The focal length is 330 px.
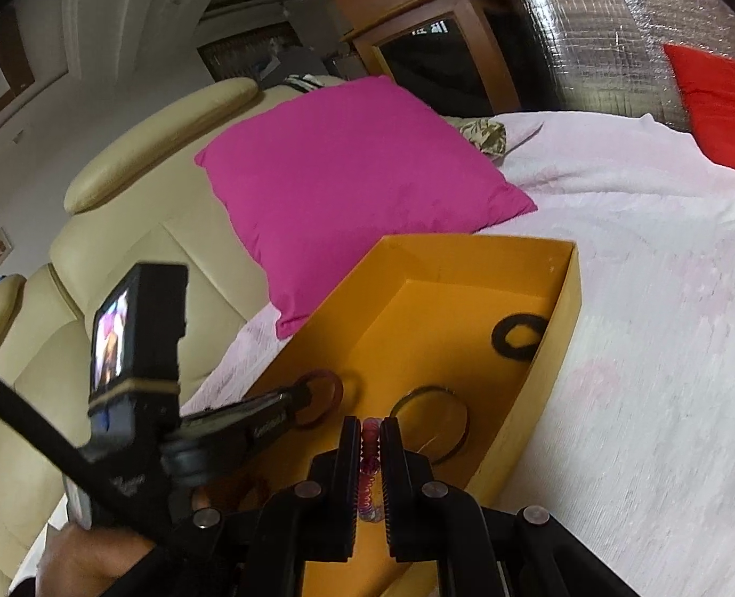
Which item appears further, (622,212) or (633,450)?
(622,212)

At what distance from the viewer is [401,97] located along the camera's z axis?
1.513 feet

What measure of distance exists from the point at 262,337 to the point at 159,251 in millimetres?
231

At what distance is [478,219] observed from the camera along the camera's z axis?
0.402 meters

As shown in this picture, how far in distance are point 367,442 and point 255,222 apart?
35.2 cm

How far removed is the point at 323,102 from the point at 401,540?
1.745 feet

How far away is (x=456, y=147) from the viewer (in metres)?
0.423

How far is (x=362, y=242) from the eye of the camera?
37.7cm

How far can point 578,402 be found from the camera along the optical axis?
0.177 m

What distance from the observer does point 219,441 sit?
107 millimetres

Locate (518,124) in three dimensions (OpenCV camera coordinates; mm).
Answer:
(272, -326, 494)

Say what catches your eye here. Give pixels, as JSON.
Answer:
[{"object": "red cushion", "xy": [734, 109]}, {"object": "pink beaded bracelet", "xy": [370, 447]}]

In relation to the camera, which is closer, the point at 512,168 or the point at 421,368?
the point at 421,368

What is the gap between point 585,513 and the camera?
0.402 ft

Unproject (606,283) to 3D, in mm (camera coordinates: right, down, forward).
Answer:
(218, -21, 243)

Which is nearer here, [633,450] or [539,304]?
[633,450]

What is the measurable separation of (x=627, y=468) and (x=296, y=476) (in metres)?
0.241

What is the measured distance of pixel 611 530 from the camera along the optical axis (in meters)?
0.106
